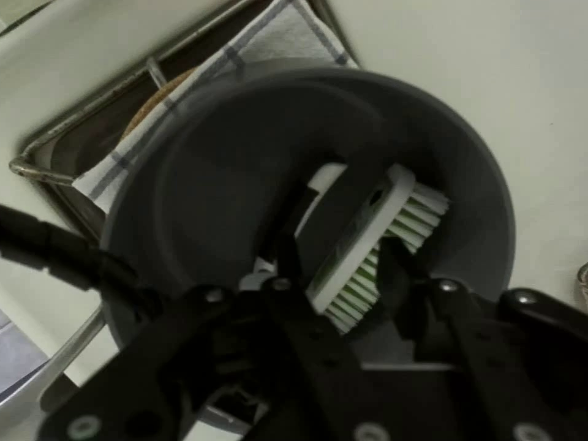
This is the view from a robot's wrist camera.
Q1. What distance separates the checkered towel seen at 286,45 from the camera? I need it in metres.
A1. 0.219 m

Q2. What distance separates the brush seen at 358,255 from the camera? I need it in metres.
A2. 0.231 m

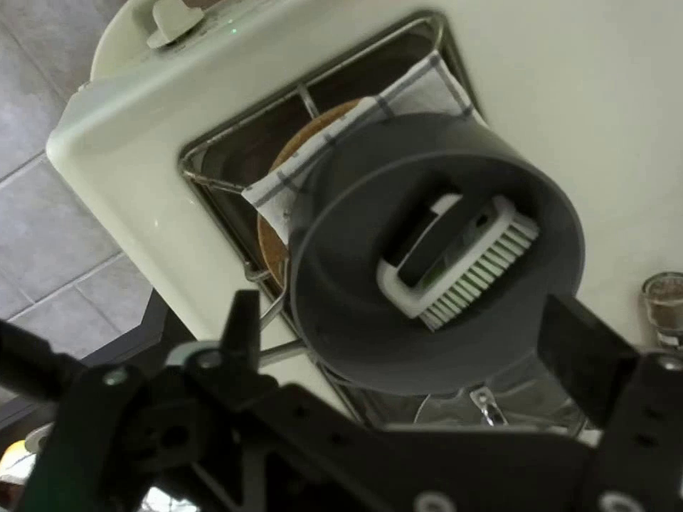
Q3. What distance separates the dark saucepan seen at 356,323 from the camera? I need it in metres.
A3. 0.378 m

Q4. What distance separates the spot at pixel 662,86 from the camera? I need it in metres.
A4. 0.417 m

